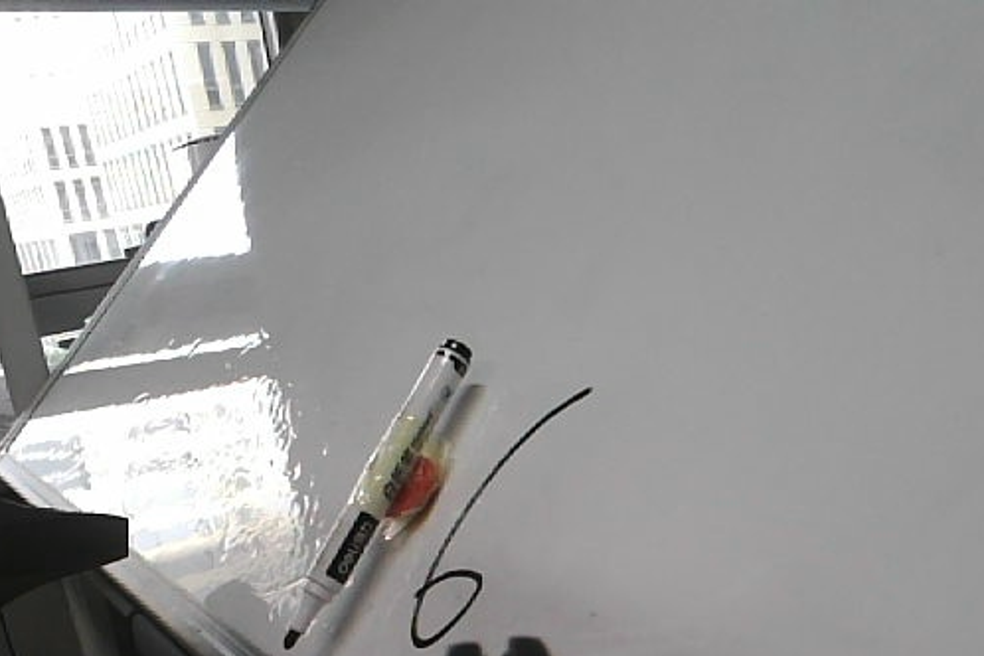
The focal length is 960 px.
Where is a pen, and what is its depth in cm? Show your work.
Position in the image: (390, 465)
Endpoints: (285, 644), (462, 343)
Apparent size = √((462 − 285)² + (644 − 343)²) = 349 px
Actual size ≈ 13.9 cm
Depth = focal length × actual size / apparent size = 960 × 13.9 / 349 = 38.2 cm
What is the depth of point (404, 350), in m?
0.47
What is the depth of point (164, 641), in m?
0.48
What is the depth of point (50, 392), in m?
0.90
